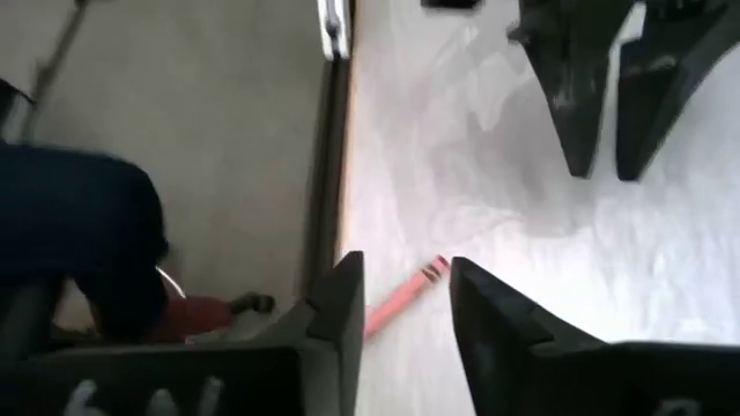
With respect to the fingers, the pink crayon seen at (435, 270) is located on the right.
The approach depth from the fingertips to the pink crayon seen at (435, 270) is about 11 centimeters.
